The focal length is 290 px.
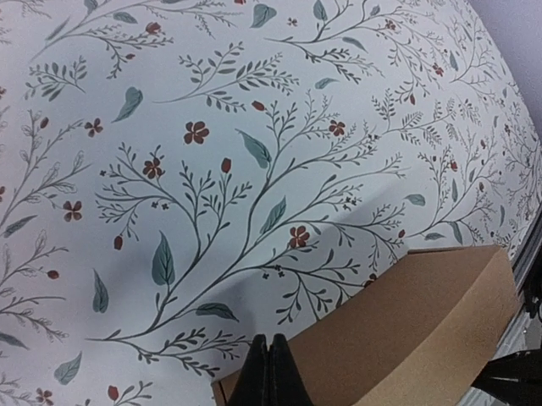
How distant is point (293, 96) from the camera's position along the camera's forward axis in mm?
204

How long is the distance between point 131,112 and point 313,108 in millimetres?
130

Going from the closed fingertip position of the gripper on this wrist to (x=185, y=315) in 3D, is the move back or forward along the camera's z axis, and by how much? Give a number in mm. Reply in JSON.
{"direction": "forward", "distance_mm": 69}

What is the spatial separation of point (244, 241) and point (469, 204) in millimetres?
239

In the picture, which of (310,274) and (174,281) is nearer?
(174,281)

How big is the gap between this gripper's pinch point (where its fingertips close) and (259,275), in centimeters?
8.6

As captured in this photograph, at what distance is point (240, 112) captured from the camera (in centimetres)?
19.0

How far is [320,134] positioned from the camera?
0.676 ft

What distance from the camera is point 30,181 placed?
14.1 cm

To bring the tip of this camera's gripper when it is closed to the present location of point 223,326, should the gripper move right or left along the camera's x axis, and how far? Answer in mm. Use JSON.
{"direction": "left", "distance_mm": 29}

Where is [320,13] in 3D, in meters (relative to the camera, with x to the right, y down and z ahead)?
(0.048, -0.171, 0.227)

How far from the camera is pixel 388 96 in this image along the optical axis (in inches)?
9.23

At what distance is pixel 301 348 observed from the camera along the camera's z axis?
15.8 centimetres

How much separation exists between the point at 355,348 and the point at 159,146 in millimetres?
162

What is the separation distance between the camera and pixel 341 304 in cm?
19.3

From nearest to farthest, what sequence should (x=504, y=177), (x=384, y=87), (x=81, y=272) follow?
(x=81, y=272) → (x=384, y=87) → (x=504, y=177)

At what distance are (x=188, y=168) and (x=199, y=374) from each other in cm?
13.2

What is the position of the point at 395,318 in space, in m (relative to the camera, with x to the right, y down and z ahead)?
(0.068, 0.064, 0.135)

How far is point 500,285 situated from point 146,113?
24.2 cm

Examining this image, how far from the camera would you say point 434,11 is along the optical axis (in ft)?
0.977

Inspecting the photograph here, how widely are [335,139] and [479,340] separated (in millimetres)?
167

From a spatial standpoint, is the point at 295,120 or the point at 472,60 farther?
the point at 472,60

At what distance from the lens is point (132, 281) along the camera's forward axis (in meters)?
0.155

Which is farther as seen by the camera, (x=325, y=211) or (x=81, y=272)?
(x=325, y=211)

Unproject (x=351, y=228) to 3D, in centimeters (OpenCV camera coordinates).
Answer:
(6.0, 2.2, 20.3)

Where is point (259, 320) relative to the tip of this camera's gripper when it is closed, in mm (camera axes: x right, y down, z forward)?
(-6, 26, 82)

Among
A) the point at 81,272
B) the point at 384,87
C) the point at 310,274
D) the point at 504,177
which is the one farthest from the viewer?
the point at 504,177
